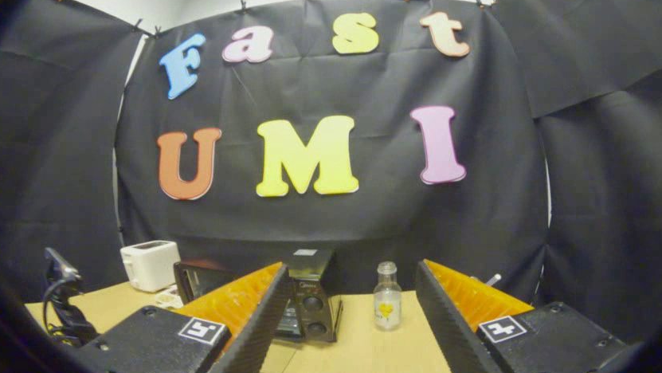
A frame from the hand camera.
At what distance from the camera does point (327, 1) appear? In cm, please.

92.3 centimetres.

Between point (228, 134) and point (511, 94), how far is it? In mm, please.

It comes to 1139 millimetres.

